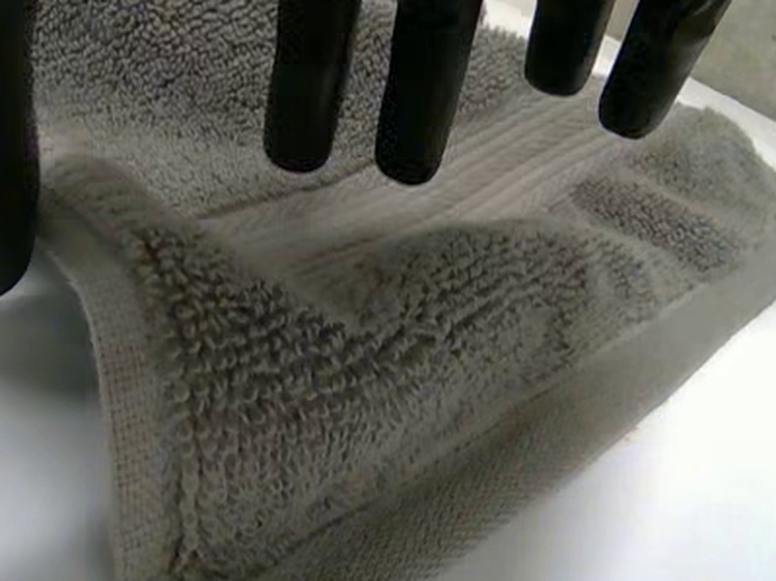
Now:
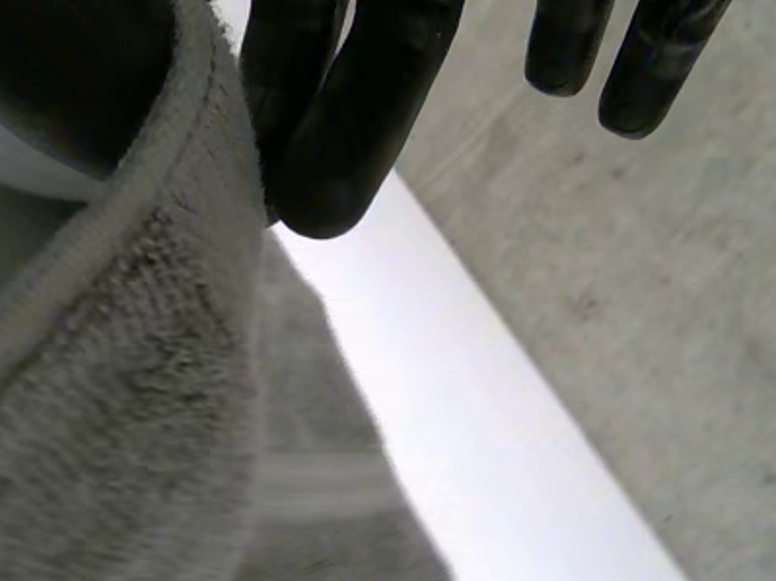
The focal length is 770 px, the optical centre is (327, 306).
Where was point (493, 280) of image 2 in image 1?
[771, 97]
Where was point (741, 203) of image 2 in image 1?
out of view
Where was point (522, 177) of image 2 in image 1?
out of view
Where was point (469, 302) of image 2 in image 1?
[763, 126]
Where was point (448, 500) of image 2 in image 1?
out of view
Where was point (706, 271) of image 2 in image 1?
out of view
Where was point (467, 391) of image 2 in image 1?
out of view
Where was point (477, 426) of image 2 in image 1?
out of view
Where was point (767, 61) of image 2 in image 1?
out of view
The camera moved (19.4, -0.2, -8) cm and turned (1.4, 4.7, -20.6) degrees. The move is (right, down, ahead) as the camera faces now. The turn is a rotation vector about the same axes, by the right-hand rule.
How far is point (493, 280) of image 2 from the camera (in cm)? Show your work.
Match in image 1: (771, 97)
Lens distortion: small
Without the rotation = (771, 97) rotated by (-1.4, -4.7, 20.6) degrees = (729, 276)
Disparity in x = 729 - 493 = 236 px
Pixels from centre = 729 - 327 = 402 px
Depth = (focal length × move right - pixels from centre × move ahead) / disparity = (770 × 19.4 - 402 × (-8)) / 236 = (14938 - (-3216)) / 236 = 18154 / 236 = 76.9 cm
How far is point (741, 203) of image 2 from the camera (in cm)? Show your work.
Match in image 1: out of view, so can't triangulate
Depth by eye ≈ 62.1 cm
